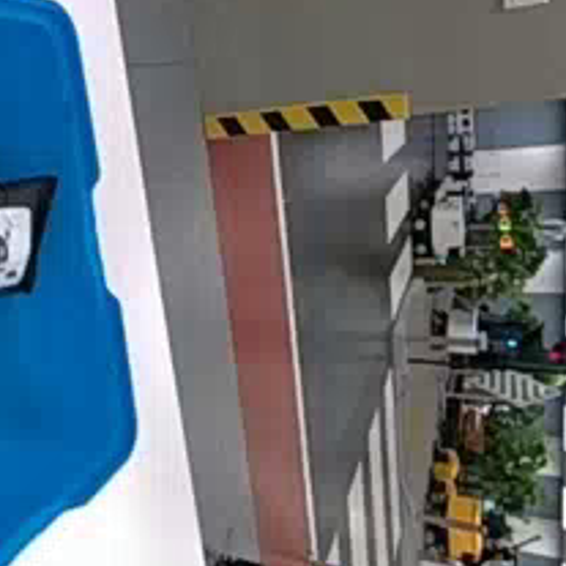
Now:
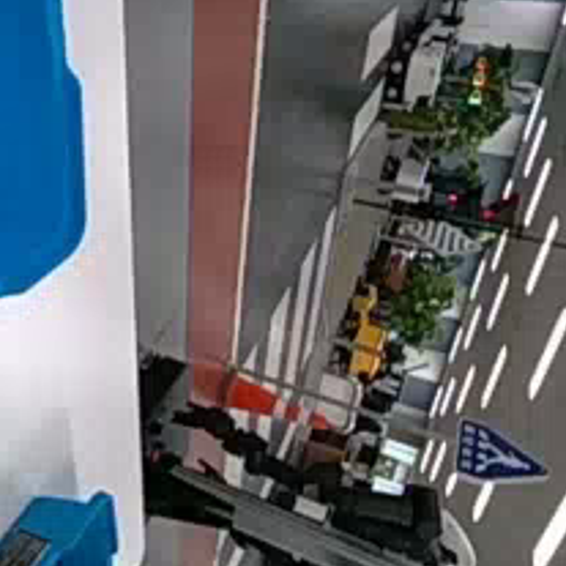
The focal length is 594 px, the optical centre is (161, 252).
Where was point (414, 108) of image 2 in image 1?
[447, 259]
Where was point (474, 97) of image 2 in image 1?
[504, 241]
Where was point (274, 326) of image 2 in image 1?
[353, 510]
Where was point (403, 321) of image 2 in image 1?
[496, 486]
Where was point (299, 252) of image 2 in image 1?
[363, 422]
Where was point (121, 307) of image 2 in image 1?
[181, 509]
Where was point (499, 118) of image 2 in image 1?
[536, 258]
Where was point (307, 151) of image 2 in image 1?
[349, 318]
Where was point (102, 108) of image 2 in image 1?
[140, 315]
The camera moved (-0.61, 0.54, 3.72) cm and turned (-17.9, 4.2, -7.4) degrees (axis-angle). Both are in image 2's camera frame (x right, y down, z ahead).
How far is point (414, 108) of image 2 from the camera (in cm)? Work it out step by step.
In image 1: (447, 259)
Lens distortion: small
With the camera's turn undone = (447, 259) rotated by (17.9, -4.2, 7.4) degrees = (413, 106)
Shift in y = 106 - 108 = -2 px, too small to triangulate
Estimated depth ~ 857.5 cm
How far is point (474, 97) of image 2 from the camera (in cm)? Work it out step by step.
In image 1: (504, 241)
Lens distortion: small
With the camera's turn undone = (504, 241) rotated by (17.9, -4.2, 7.4) degrees = (472, 96)
Shift in x = 472 - 474 = -2 px, too small to triangulate
Estimated depth ~ 854.9 cm
